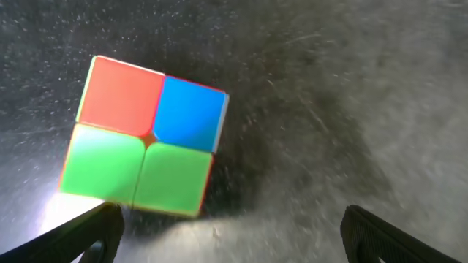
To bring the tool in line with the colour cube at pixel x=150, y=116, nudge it left.
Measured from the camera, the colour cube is ten centimetres away.
